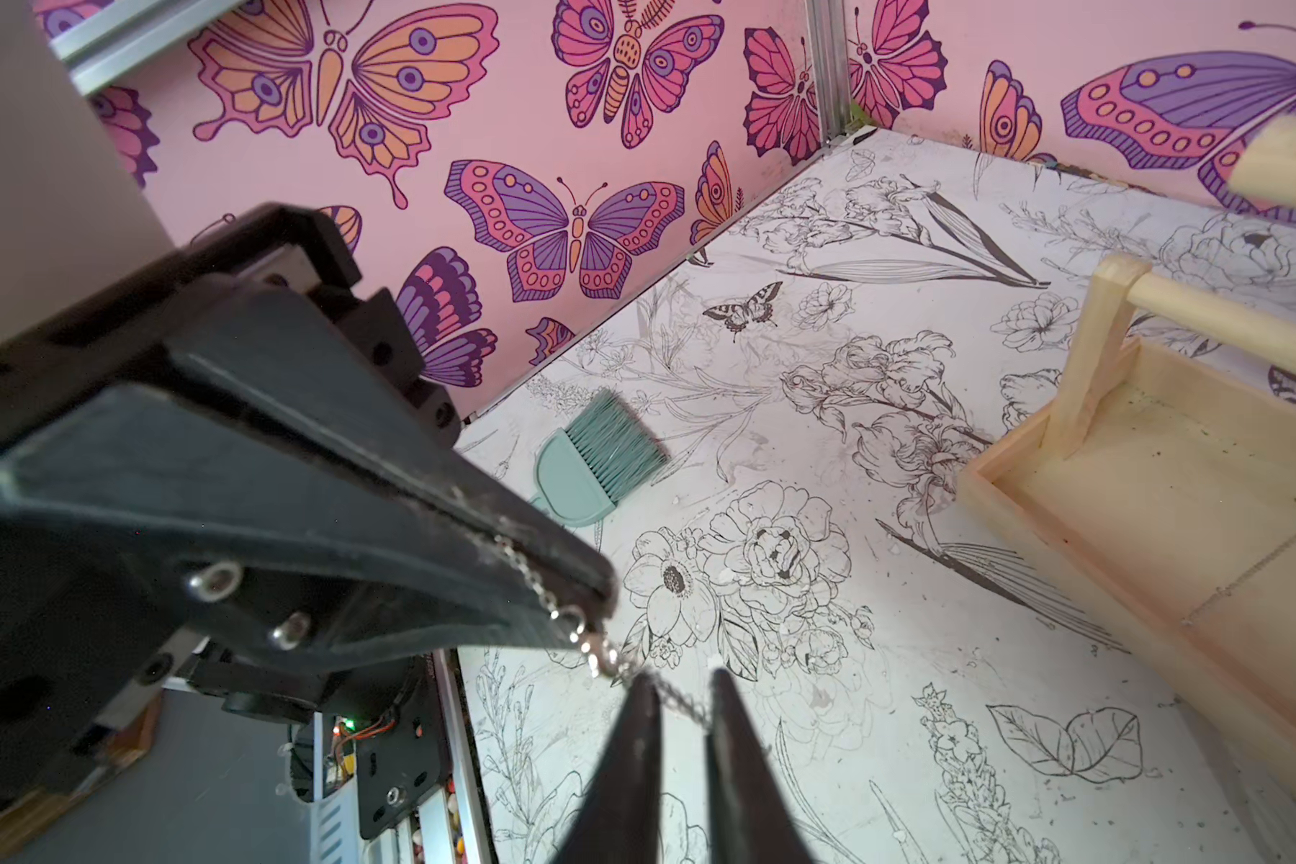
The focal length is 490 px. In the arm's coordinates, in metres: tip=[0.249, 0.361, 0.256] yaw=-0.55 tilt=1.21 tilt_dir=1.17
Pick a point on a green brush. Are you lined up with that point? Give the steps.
Green brush: at (602, 454)
Spot straight below the gripper: (836, 817)
Gap right in the image ≈ -0.167 m
Gap up in the image ≈ 0.261 m
Image right, in the arm's axes = (cos(yaw), sin(yaw)) = (cos(-0.55), sin(-0.55)) = (0.853, -0.523)
Image up, in the arm's axes = (-sin(yaw), cos(yaw)) = (0.523, 0.853)
Move = gap right × image right + gap up × image up = -0.167 × (0.853, -0.523) + 0.261 × (0.523, 0.853) = (-0.006, 0.310) m
Target = tip + move = (0.249, 0.361) + (-0.006, 0.310) = (0.243, 0.671) m
Distance to move = √((-0.006)² + 0.310²) = 0.310 m
Lined up (within 0.02 m)? 0.310 ≥ 0.02, so no
